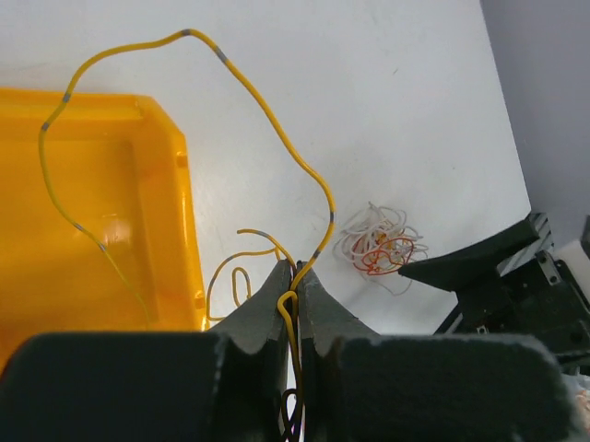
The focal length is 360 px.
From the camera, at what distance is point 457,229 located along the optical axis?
54.8 cm

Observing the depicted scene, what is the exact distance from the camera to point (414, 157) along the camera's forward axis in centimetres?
48.6

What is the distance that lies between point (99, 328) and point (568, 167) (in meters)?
0.803

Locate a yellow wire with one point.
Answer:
(283,137)

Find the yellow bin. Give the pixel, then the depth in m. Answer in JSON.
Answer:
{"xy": [183, 240], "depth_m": 0.222}

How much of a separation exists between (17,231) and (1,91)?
0.086 meters

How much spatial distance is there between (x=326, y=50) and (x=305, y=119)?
88 mm

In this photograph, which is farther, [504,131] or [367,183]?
[504,131]

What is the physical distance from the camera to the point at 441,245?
52.2 centimetres

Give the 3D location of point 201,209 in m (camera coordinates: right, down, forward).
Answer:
(-0.081, -0.015, 0.306)

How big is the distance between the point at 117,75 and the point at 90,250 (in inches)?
5.15

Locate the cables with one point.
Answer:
[380,244]

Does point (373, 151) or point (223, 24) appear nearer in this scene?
point (223, 24)

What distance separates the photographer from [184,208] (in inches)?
8.74

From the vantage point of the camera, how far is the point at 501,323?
0.326 m

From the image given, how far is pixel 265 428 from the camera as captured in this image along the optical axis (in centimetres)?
7.1

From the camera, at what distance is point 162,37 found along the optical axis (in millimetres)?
289

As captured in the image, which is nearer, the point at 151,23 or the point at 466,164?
the point at 151,23

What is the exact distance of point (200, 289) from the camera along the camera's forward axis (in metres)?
0.226

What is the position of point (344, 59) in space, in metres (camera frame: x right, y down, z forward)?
(0.053, -0.191, 0.410)
